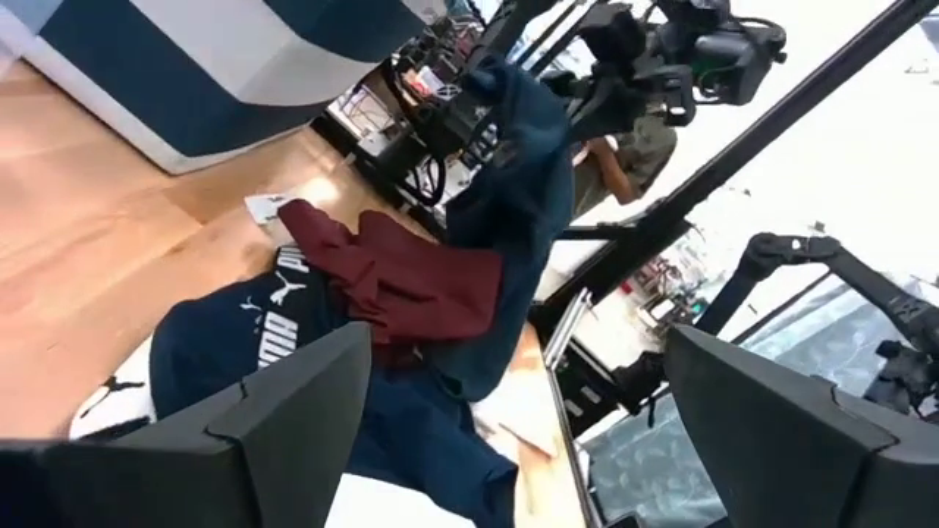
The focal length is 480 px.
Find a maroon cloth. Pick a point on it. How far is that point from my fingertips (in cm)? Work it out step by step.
Where the fingertips would meet: at (516, 351), depth ≈ 11.0 cm
Maroon cloth: at (418, 286), depth ≈ 43.3 cm
Ahead = object depth − fingertip depth = 43.3 − 11.0 = 32.3 cm
Right of the fingertips ≈ -5.9 cm
Down from the fingertips ≈ -0.2 cm
Straight-line distance = √(ahead² + right² + down²) = √(32.3² + (-5.9)² + (-0.2)²) = 32.8 cm
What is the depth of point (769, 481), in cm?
7.3
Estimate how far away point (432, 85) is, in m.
0.71
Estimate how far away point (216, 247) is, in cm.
36.1
